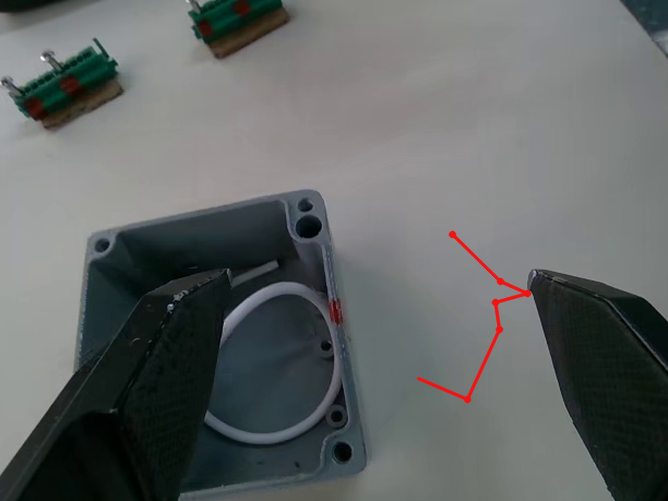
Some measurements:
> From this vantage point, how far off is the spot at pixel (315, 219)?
About 12.2 cm.
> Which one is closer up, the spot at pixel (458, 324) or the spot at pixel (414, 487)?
The spot at pixel (414, 487).
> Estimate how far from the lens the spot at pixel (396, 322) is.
About 14.6 cm.
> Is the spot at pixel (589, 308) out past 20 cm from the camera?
No.
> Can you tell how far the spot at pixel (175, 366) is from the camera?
About 7.0 cm.
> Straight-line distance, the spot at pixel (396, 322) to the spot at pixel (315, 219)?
About 4.9 cm.
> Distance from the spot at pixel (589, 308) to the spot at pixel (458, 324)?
About 6.7 cm.
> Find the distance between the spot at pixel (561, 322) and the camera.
About 8.8 cm.
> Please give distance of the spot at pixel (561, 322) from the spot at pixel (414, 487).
About 6.6 cm.
